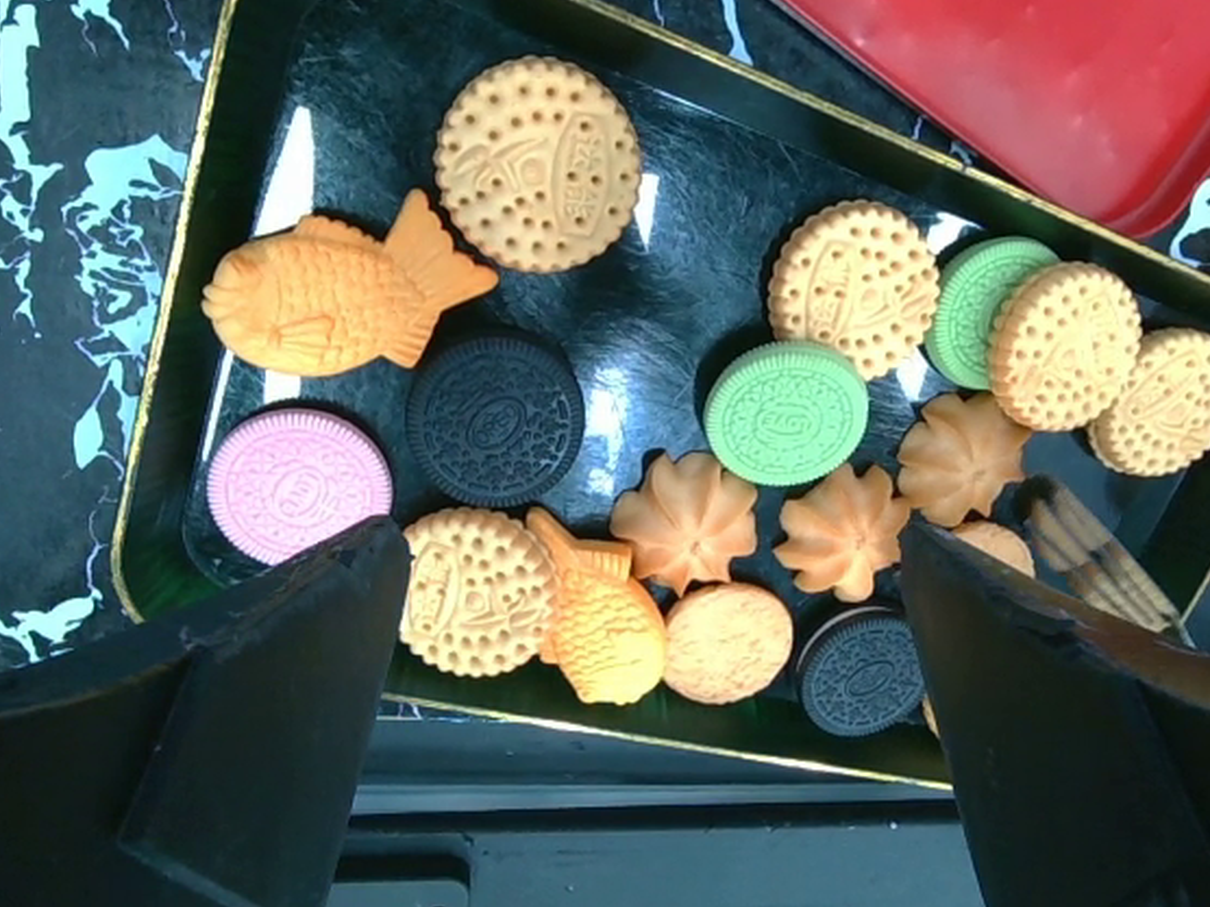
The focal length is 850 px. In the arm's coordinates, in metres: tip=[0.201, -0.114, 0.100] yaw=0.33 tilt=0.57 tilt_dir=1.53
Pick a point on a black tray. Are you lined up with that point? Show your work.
Black tray: pixel (177, 357)
Going straight down, the gripper lands at: (590, 394)
Error right in the picture ≈ -0.095 m
Error up in the picture ≈ 0.018 m
Picture right, in the arm's axes = (cos(yaw), sin(yaw)) = (cos(0.33), sin(0.33)) = (0.946, 0.324)
Picture up, in the arm's axes = (-sin(yaw), cos(yaw)) = (-0.324, 0.946)
Move = error right × picture right + error up × picture up = -0.095 × (0.946, 0.324) + 0.018 × (-0.324, 0.946) = (-0.096, -0.014) m
Goal = tip + move = (0.201, -0.114) + (-0.096, -0.014) = (0.105, -0.128) m
Length of the move = √((-0.096)² + (-0.014)²) = 0.097 m
Lined up (within 0.02 m)? 0.097 ≥ 0.02, so no
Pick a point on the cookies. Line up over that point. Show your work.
Cookies: pixel (786, 412)
Going straight down, the gripper lands at: (590, 394)
Error right in the picture ≈ 0.049 m
Error up in the picture ≈ -0.002 m
Picture right, in the arm's axes = (cos(yaw), sin(yaw)) = (cos(0.33), sin(0.33)) = (0.946, 0.324)
Picture up, in the arm's axes = (-sin(yaw), cos(yaw)) = (-0.324, 0.946)
Move = error right × picture right + error up × picture up = 0.049 × (0.946, 0.324) + (-0.002) × (-0.324, 0.946) = (0.047, 0.014) m
Goal = tip + move = (0.201, -0.114) + (0.047, 0.014) = (0.248, -0.100) m
Length of the move = √(0.047² + 0.014²) = 0.049 m
Lined up to begin with (within 0.02 m)? 0.049 ≥ 0.02, so no
